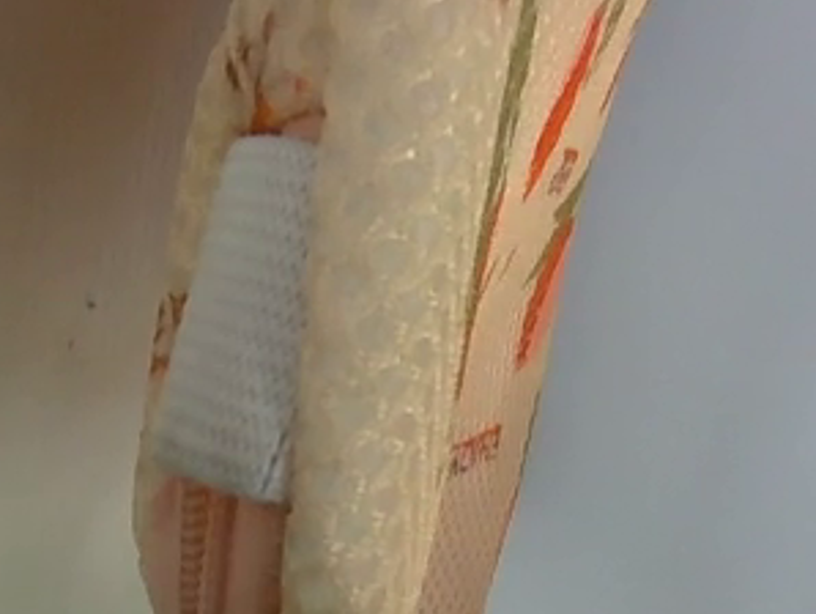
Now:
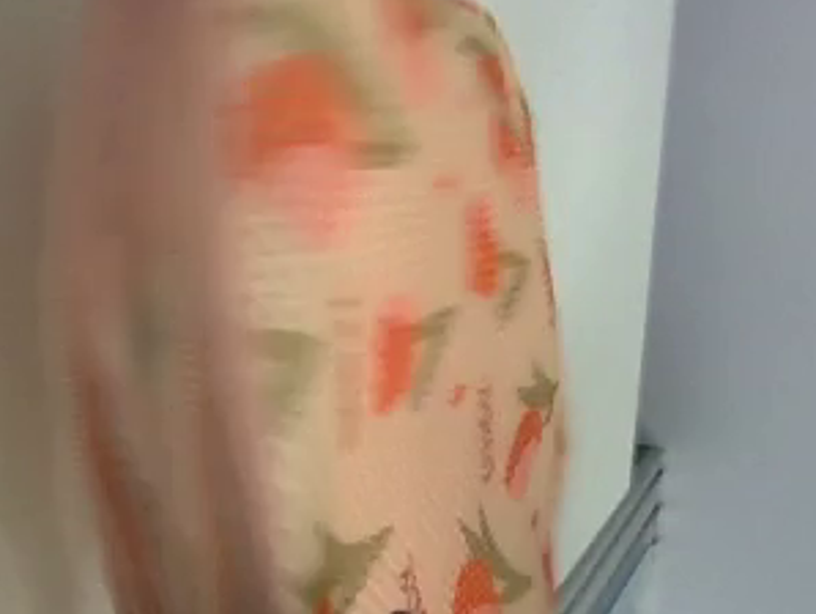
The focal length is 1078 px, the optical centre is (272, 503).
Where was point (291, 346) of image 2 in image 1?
moved
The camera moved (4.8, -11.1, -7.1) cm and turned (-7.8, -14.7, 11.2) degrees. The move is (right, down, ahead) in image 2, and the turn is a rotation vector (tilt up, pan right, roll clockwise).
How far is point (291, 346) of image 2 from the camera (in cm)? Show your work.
Same point in image 1: it moved, so can't triangulate
Depth ~ 14.0 cm
